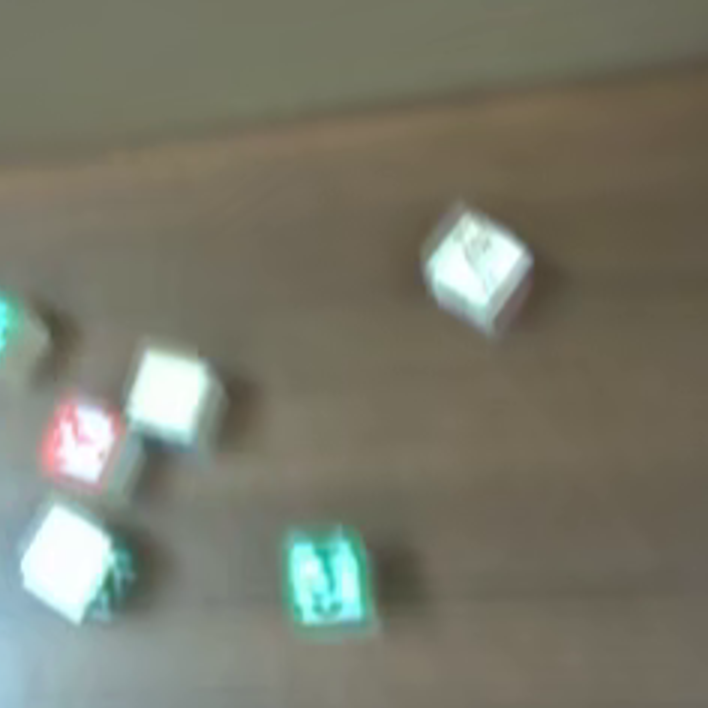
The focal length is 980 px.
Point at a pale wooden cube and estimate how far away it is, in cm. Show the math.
Pixel: (478, 262)
Edges: (449, 311), (504, 228)
Size in the image = sqrt((504 - 449)^2 + (311 - 228)^2) = 100 px
Physical size ≈ 4.1 cm
Distance = focal length * physical size / size in the image = 980 * 4.1 / 100 = 40.2 cm
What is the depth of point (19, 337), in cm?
44.1
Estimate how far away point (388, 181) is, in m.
0.458
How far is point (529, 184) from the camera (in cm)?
44.3
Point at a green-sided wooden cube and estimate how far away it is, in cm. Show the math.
Pixel: (325, 556)
Edges: (283, 580), (373, 580)
Size in the image = 373 - 283 = 90 px
Physical size ≈ 3.4 cm
Distance = focal length * physical size / size in the image = 980 * 3.4 / 90 = 37.0 cm
